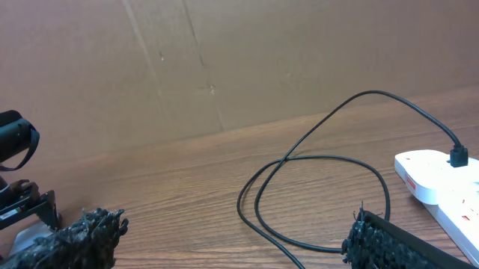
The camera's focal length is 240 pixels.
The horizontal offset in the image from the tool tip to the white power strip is 21.9 cm right.
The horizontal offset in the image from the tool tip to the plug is 23.6 cm right.
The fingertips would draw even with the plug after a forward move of 15.3 cm.
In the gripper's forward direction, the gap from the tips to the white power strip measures 14.0 cm.
